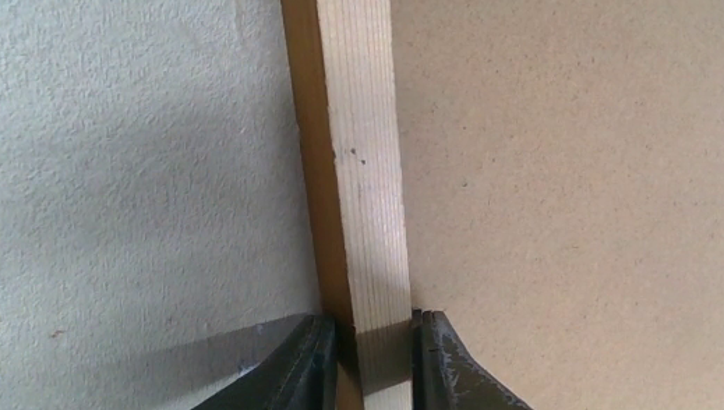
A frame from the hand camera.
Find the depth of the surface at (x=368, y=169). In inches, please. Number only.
4.9

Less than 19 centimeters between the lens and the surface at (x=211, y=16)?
Yes.

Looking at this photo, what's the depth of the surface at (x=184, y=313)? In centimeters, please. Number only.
13.5

